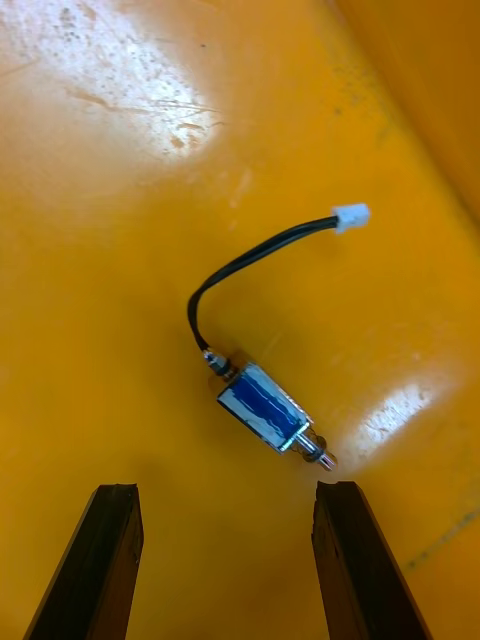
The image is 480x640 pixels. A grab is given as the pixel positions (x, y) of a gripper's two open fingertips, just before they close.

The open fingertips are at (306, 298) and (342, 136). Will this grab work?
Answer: Yes

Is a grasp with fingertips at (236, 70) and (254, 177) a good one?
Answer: No

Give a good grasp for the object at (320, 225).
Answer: [[322, 172], [336, 265]]

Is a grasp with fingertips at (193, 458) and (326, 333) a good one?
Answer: Yes

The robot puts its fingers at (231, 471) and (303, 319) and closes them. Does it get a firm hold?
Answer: Yes

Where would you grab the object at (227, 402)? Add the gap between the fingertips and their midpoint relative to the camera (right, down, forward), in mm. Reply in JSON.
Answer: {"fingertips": [[217, 435], [299, 353]], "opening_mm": 38, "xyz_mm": [9, 28, 128]}

